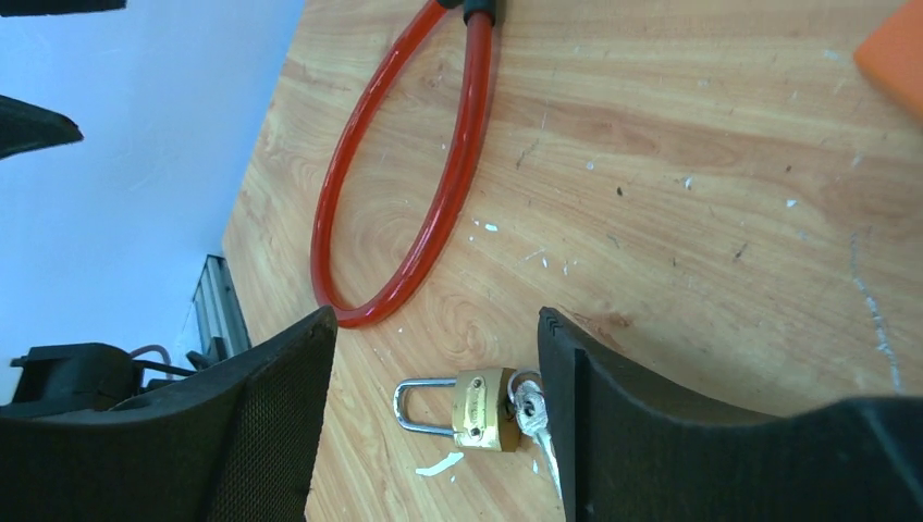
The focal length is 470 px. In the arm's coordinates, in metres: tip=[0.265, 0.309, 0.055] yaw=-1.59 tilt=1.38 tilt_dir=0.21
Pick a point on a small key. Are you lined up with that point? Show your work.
Small key: at (527, 397)
Spot straight below the gripper: (535, 342)
Gap right in the image ~ 0.000 m
Gap up in the image ~ -0.021 m
Image right, in the arm's axes = (cos(yaw), sin(yaw)) = (cos(-1.59), sin(-1.59)) = (-0.019, -1.000)
Image up, in the arm's axes = (-sin(yaw), cos(yaw)) = (1.000, -0.019)
Move = gap right * image right + gap up * image up = 0.000 * (-0.019, -1.000) + (-0.021) * (1.000, -0.019) = (-0.021, 0.000) m
Goal = tip + move = (0.265, 0.309) + (-0.021, 0.000) = (0.244, 0.309) m
Distance to move = sqrt((-0.021)**2 + 0.000**2) = 0.021 m
Lined up (within 0.02 m)? 0.021 >= 0.02, so no
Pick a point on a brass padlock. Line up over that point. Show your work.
Brass padlock: at (485, 429)
Spot straight below the gripper: (535, 342)
Gap right in the image ~ -0.016 m
Gap up in the image ~ -0.030 m
Image right, in the arm's axes = (cos(yaw), sin(yaw)) = (cos(-1.59), sin(-1.59)) = (-0.019, -1.000)
Image up, in the arm's axes = (-sin(yaw), cos(yaw)) = (1.000, -0.019)
Move = gap right * image right + gap up * image up = -0.016 * (-0.019, -1.000) + (-0.030) * (1.000, -0.019) = (-0.030, 0.017) m
Goal = tip + move = (0.265, 0.309) + (-0.030, 0.017) = (0.235, 0.326) m
Distance to move = sqrt((-0.030)**2 + 0.017**2) = 0.034 m
Lined up to begin with (within 0.02 m)? 0.034 >= 0.02, so no
